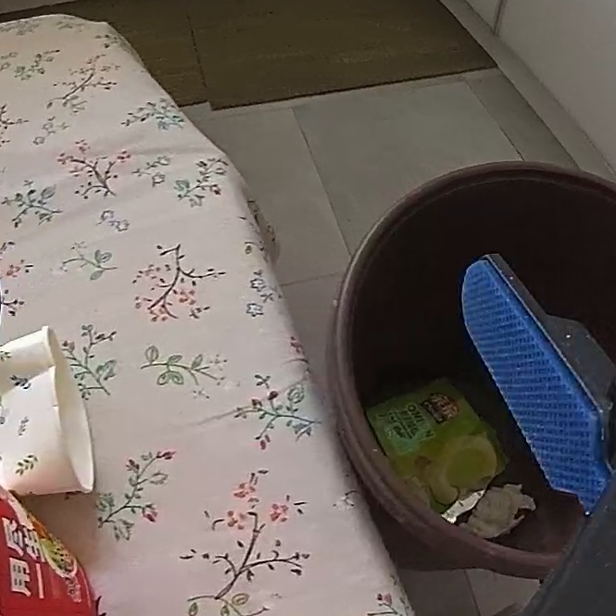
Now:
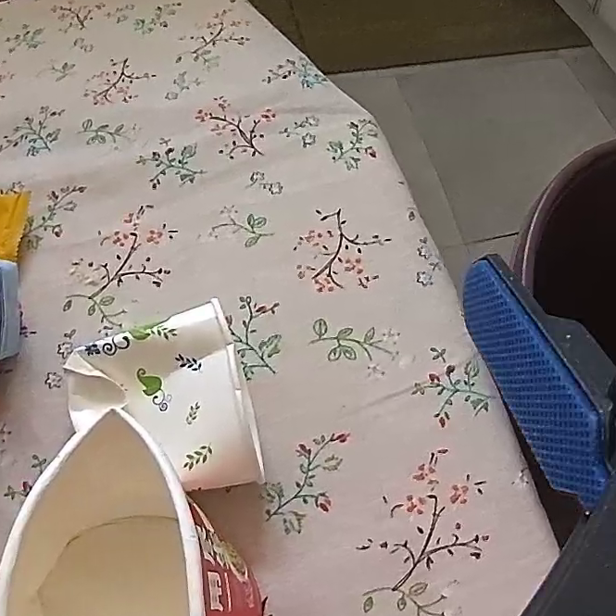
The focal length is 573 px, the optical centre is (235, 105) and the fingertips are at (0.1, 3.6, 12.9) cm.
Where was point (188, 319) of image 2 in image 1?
[22, 343]
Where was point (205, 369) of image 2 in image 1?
[33, 388]
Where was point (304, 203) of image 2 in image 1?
[147, 239]
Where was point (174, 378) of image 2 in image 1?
[10, 395]
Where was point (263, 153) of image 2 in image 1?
[115, 192]
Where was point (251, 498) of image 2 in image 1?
[87, 506]
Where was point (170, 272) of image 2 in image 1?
[24, 303]
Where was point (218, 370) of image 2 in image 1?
[42, 390]
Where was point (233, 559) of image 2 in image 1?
[58, 556]
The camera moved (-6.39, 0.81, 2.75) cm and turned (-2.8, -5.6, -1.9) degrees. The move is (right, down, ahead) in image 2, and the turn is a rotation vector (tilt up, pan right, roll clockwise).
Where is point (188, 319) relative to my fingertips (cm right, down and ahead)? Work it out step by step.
Same point in image 1: (22, 343)
Lens distortion: too large to triangulate
Estimated depth ≈ 23.8 cm
Right of the camera ≈ -2.1 cm
Down from the camera ≈ 9.4 cm
Offset = (right, down, depth) - fingertips = (-2.1, 9.4, 23.8) - (0.1, 3.6, 12.9) = (-2.2, 5.8, 10.9) cm
Would closing now pinch that exact spot? no
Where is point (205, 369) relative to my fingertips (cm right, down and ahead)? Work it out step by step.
Same point in image 1: (33, 388)
Lens distortion: too large to triangulate
Estimated depth ≈ 22.4 cm
Right of the camera ≈ -1.3 cm
Down from the camera ≈ 11.2 cm
Offset = (right, down, depth) - fingertips = (-1.3, 11.2, 22.4) - (0.1, 3.6, 12.9) = (-1.4, 7.6, 9.5) cm
Would closing now pinch that exact spot? no
